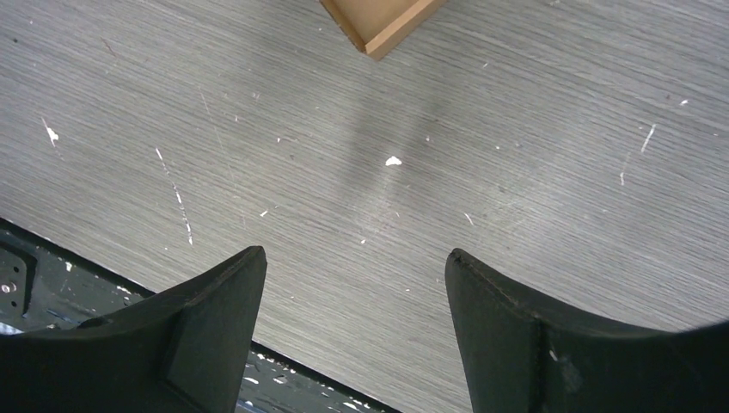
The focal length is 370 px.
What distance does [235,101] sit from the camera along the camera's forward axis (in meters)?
0.263

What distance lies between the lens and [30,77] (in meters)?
0.291

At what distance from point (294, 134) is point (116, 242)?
0.193 metres

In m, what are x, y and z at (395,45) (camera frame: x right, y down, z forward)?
(0.022, -0.102, 0.228)

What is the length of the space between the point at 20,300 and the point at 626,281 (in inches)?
20.32

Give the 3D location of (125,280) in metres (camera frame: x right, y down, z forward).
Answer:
(-0.210, 0.062, 0.331)

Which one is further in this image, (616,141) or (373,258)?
(373,258)

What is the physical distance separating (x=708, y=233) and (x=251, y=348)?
34.3 centimetres

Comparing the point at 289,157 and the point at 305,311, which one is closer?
the point at 289,157

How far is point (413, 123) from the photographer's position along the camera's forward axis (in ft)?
0.802

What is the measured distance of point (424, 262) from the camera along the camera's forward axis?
27.0 centimetres

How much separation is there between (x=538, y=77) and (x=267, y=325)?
0.272 meters

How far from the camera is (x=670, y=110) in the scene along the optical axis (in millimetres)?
214

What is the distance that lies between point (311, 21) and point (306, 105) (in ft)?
0.173

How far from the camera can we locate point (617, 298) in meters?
0.251

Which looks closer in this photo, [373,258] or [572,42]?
[572,42]

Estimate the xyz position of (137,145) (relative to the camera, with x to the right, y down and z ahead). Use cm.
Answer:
(-17.4, -5.1, 28.9)

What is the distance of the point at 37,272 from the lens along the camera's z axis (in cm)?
34.6

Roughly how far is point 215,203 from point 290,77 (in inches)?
4.50

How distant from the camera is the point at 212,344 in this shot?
98mm

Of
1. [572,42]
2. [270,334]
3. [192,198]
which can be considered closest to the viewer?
[572,42]

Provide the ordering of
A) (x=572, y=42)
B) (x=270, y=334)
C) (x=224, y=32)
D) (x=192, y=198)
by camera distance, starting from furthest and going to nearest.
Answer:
(x=270, y=334) → (x=192, y=198) → (x=224, y=32) → (x=572, y=42)

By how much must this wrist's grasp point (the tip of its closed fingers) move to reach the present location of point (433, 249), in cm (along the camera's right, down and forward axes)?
(5.6, 1.0, 11.7)

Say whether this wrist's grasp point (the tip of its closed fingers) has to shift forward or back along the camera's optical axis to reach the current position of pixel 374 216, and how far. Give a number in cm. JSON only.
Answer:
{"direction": "forward", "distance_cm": 11.8}

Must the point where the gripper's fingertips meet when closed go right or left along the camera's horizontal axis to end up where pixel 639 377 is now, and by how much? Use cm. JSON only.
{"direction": "right", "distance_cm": 4.1}

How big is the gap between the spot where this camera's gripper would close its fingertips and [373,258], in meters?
0.130

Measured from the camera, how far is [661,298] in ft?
0.804
